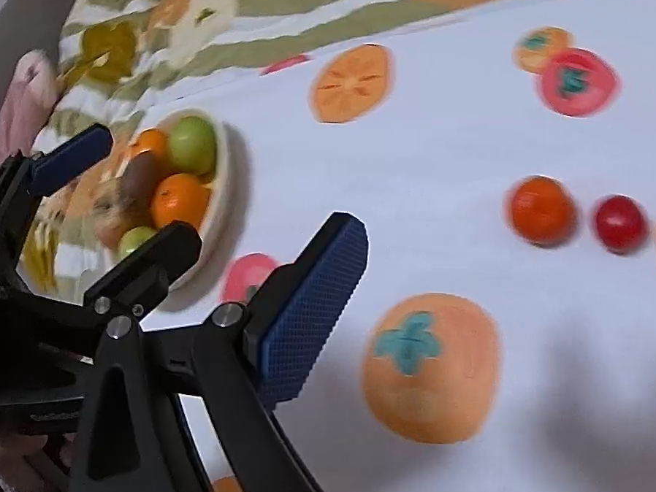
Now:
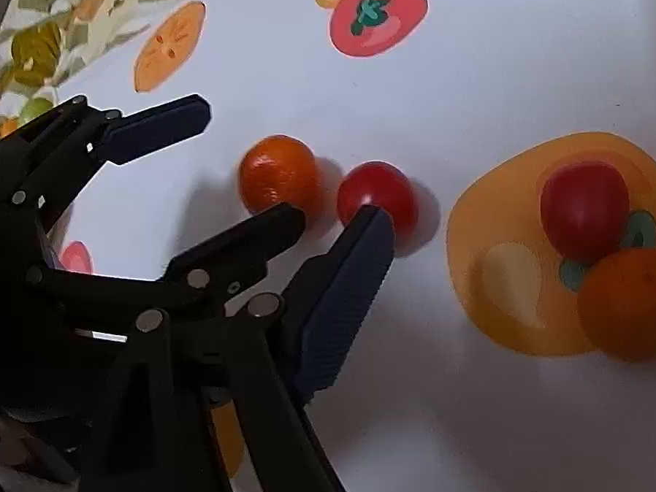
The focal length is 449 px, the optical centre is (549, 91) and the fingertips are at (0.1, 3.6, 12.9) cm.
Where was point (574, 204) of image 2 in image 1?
out of view
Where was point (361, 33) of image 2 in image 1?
[569, 97]
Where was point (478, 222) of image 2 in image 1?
out of view
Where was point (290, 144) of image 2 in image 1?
[552, 183]
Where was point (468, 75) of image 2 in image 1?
out of view
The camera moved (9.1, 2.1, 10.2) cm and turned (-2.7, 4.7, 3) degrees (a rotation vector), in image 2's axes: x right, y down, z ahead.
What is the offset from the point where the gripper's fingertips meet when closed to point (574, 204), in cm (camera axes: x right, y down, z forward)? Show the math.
In image 1: out of view, so can't triangulate
Estimated depth ≈ 14.2 cm
Right of the camera = (x - centre x) · depth / focal length = (574 - 549) · 14.2 / 449 = 0.8 cm
Down from the camera = (y - centre y) · depth / focal length = (204 - 91) · 14.2 / 449 = 3.6 cm
From the fingertips = (right, down, depth) - fingertips = (0.8, 3.6, 14.2) - (0.1, 3.6, 12.9) = (0.7, 0.0, 1.3) cm
Between the fingers? maybe
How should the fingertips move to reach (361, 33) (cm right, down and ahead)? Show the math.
In image 1: (569, 97)
Lens distortion: too large to triangulate
Estimated depth ≈ 23.0 cm
Right of the camera ≈ -10.3 cm
Down from the camera ≈ -3.2 cm
From the fingertips = (right, down, depth) - fingertips = (-10.3, -3.2, 23.0) - (0.1, 3.6, 12.9) = (-10.4, -6.8, 10.1) cm
Between the fingers? no
